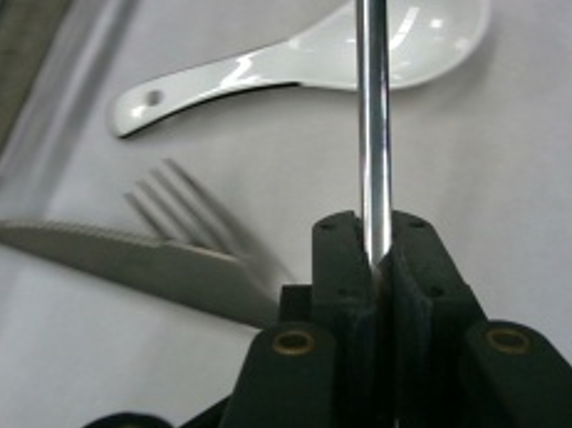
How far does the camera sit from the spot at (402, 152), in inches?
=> About 7.2 inches from the camera.
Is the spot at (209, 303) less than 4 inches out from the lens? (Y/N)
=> N
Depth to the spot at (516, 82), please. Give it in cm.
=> Depth: 18.5 centimetres.
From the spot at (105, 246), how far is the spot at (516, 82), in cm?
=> I get 15.0 centimetres.
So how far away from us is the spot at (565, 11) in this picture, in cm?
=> It's about 19.1 centimetres away.
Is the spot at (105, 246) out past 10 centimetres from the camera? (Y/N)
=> Y
